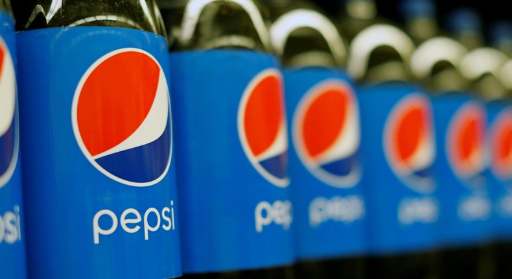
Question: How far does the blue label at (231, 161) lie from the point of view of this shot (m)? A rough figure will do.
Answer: 0.64 m

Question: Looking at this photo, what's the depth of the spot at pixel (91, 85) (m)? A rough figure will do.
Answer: 0.56 m

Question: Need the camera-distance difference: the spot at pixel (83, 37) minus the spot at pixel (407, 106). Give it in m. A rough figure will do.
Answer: -0.27 m

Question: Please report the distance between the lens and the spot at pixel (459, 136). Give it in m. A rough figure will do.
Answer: 0.92 m

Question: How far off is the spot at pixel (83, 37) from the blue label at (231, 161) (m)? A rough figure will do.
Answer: 0.12 m

